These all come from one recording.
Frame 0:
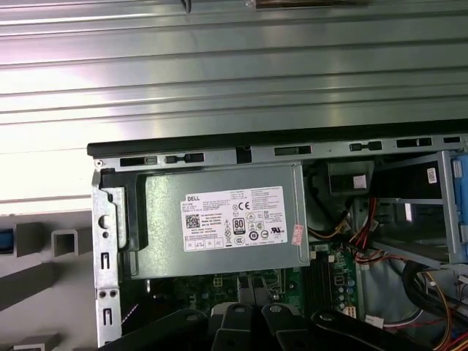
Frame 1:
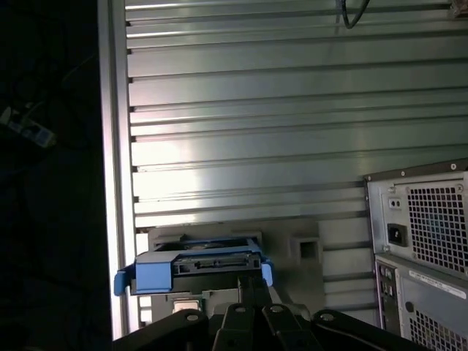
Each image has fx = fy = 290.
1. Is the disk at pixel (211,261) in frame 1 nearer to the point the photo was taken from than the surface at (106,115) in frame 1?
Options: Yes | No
Yes
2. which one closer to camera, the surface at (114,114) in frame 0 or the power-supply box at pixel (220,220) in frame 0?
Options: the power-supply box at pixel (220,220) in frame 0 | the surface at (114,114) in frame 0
the power-supply box at pixel (220,220) in frame 0
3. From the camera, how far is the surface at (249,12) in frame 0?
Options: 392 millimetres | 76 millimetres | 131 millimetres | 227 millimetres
392 millimetres
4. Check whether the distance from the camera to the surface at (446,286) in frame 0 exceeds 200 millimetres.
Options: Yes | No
Yes
